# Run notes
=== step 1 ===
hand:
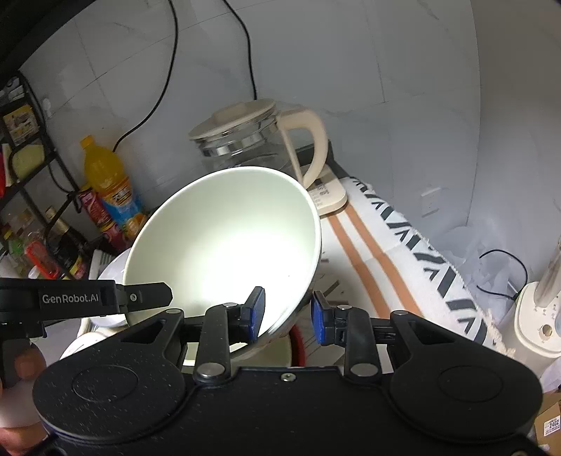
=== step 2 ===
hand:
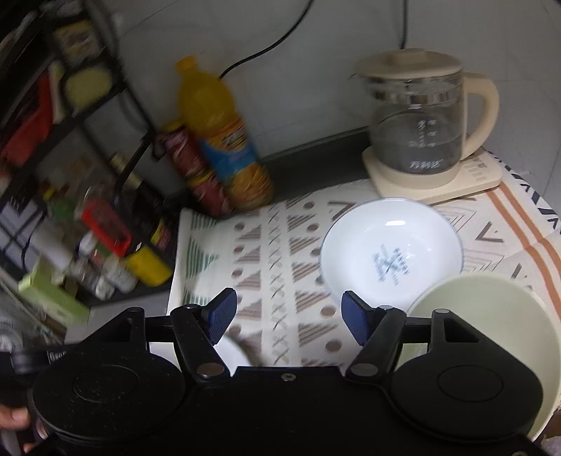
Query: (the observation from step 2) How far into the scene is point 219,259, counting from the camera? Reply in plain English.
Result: The camera sees point 219,259 at a depth of 40.3cm.
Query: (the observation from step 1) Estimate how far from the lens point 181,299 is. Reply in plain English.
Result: The estimated depth of point 181,299 from the camera is 18.6cm.
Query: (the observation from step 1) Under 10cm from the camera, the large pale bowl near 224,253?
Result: no
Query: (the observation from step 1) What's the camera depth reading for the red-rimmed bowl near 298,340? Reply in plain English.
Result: Looking through the camera, the red-rimmed bowl near 298,340 is about 19.4cm away.
